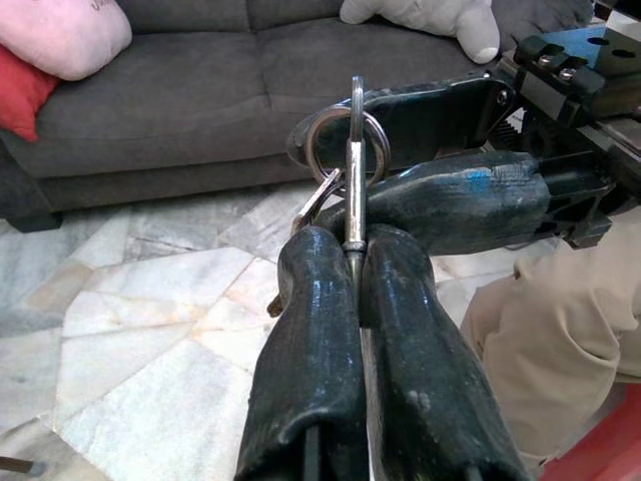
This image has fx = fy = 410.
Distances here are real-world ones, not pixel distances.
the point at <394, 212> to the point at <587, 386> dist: 19.2 in
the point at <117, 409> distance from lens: 36.2 in
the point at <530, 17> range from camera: 47.6 in
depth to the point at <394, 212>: 4.2 in
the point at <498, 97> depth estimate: 6.2 in
